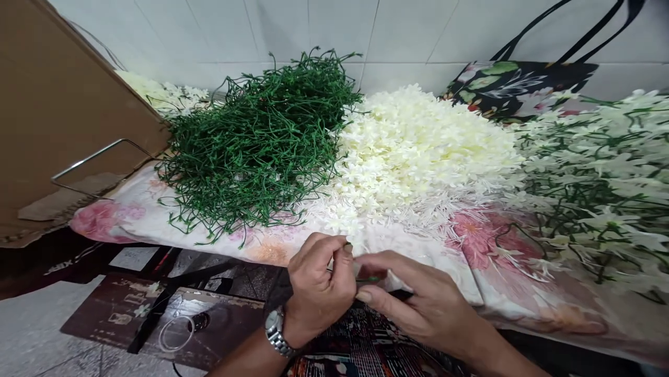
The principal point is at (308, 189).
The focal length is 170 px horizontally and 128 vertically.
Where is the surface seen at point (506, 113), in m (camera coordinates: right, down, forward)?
(0.448, -0.227, 0.375)

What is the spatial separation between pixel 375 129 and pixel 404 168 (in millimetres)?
115

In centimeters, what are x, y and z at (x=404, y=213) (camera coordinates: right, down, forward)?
(15.0, 5.0, 26.0)

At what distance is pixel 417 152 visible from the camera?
25.6cm

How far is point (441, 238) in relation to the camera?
0.243 metres

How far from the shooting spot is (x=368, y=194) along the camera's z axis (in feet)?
0.901

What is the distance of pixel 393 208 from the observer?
0.259 metres

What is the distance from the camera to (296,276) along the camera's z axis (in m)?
0.141

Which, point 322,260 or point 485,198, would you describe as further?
point 485,198

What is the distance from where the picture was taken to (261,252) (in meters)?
0.243

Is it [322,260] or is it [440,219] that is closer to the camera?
[322,260]

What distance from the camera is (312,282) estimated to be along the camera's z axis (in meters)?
0.137

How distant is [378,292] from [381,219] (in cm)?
14.6

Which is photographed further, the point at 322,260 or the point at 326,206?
the point at 326,206

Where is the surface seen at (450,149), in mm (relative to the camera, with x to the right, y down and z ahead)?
(209, -79, 244)

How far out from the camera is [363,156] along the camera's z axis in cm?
29.3

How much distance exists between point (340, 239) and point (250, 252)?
0.153m

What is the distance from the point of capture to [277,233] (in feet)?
0.850

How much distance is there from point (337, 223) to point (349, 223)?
0.058 ft

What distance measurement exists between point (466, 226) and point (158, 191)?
544 mm

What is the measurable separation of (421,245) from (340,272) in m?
0.159
